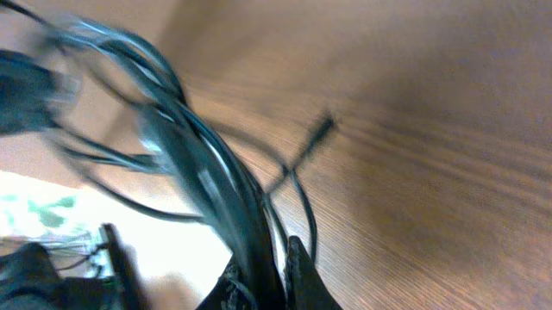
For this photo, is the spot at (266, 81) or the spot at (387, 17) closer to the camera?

the spot at (387, 17)

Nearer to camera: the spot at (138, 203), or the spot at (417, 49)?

the spot at (417, 49)

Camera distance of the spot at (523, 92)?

around 18.8 centimeters

